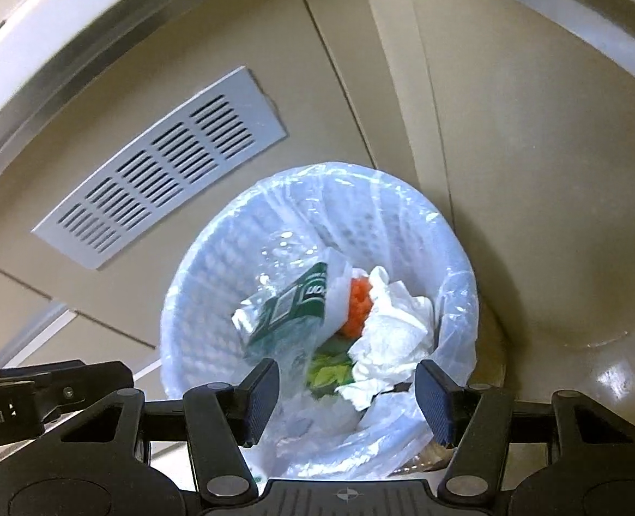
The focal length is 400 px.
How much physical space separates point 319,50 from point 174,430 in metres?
0.282

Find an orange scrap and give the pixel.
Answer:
(359, 303)

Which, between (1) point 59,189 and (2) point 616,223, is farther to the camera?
(1) point 59,189

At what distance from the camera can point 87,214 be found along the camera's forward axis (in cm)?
30.8

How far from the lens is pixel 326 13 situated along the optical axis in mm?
261

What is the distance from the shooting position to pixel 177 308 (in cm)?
33.1

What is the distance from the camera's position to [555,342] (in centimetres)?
26.7

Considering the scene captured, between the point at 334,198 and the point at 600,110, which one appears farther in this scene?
the point at 334,198

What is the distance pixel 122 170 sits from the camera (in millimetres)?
294

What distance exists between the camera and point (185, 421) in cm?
7.9

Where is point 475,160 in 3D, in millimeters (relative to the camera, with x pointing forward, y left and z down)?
(259, -106, -67)

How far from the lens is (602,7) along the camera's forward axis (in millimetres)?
78

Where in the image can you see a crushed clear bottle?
(292,307)

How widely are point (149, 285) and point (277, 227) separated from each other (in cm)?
15.5

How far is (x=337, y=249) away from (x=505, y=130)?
0.707 feet

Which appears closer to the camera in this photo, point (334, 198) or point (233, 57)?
point (233, 57)

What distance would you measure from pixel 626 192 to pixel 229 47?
254 mm

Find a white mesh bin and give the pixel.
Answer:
[217, 242]

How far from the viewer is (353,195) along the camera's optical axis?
33.2 centimetres

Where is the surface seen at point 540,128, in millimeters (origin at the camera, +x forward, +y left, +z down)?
(157, -99, -59)

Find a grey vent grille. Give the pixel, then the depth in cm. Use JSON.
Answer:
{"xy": [157, 171], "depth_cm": 31.0}
